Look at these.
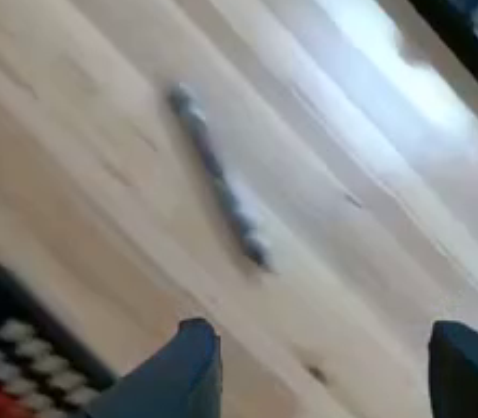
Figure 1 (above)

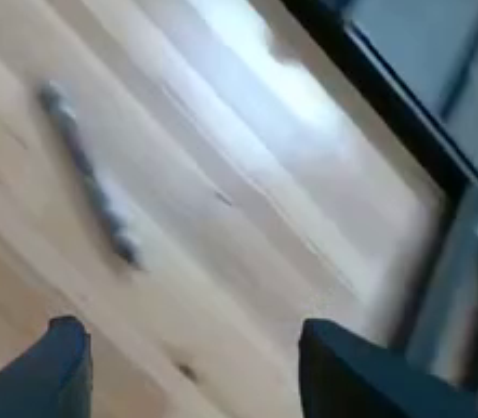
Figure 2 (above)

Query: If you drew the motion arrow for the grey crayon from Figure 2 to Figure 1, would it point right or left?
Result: right
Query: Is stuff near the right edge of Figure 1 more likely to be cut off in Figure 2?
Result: no
